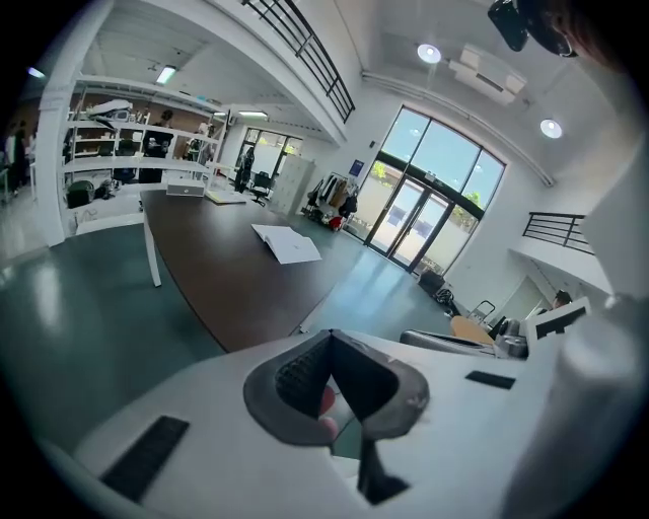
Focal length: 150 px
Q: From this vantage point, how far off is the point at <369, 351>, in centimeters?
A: About 7.7 cm.
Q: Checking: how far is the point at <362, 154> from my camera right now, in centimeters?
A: Its depth is about 380.9 cm.
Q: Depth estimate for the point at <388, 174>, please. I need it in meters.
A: 3.881 m from the camera.
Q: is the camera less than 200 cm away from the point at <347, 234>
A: no
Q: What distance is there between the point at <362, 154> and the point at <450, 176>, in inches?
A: ~101.7 in
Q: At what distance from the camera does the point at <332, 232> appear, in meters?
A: The depth is 4.202 m.
